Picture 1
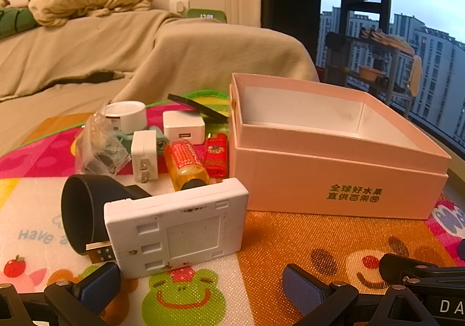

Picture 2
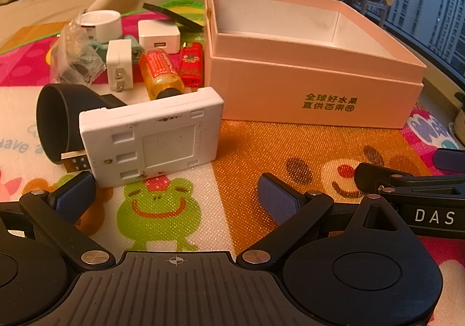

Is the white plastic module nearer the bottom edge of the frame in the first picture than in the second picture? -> yes
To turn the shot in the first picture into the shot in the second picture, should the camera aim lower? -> yes
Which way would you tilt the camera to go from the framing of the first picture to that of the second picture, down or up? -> down
